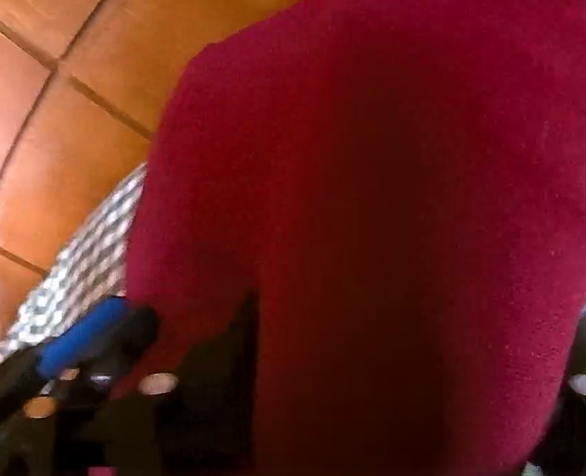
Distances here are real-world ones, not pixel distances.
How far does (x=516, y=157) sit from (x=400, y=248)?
0.029 m

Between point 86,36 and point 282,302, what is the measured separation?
0.437 metres

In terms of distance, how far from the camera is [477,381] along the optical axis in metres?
0.069

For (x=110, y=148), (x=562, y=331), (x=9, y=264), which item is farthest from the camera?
(x=9, y=264)

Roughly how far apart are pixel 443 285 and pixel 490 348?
0.015 m

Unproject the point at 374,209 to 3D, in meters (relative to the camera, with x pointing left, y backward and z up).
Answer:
(-0.017, -0.088, 0.006)

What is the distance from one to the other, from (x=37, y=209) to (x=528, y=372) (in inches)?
26.28

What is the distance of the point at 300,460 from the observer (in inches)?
3.19

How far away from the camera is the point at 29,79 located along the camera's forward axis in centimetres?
42.1

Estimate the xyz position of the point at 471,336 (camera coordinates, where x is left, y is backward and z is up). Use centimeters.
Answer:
(-3.1, -7.1, -1.8)

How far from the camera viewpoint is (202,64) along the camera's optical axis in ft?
0.582

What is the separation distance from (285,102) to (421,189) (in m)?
0.064

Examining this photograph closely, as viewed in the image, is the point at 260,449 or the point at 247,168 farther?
the point at 247,168

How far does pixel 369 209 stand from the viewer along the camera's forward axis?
89 mm

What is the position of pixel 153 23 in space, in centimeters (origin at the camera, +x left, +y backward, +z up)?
(15.4, -39.4, 21.5)

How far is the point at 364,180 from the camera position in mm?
92

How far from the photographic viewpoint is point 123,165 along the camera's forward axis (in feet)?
1.736

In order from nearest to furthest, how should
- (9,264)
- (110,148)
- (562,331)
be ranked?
1. (562,331)
2. (110,148)
3. (9,264)

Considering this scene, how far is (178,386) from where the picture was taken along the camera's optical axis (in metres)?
0.085

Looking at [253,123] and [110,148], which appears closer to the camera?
[253,123]

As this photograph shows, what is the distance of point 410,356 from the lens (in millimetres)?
77
